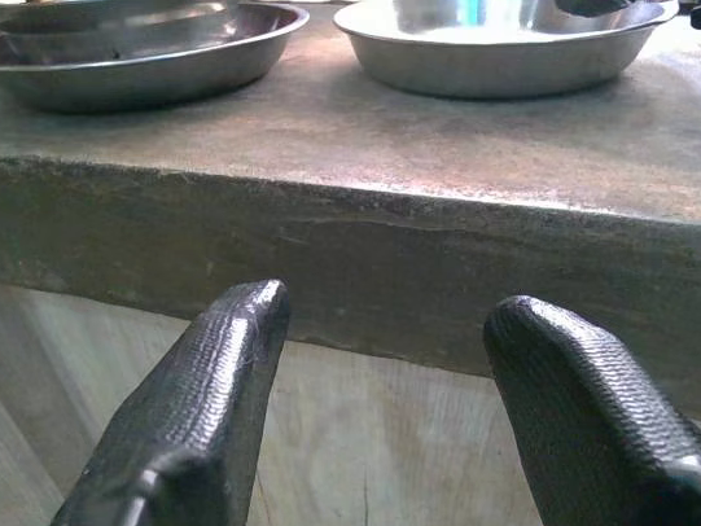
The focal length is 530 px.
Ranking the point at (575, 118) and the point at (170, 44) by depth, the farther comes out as the point at (170, 44).
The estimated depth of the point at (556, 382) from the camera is 0.075 m.
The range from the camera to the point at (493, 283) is 0.172 m.
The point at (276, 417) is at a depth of 0.298 m.
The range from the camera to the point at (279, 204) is 0.184 m.
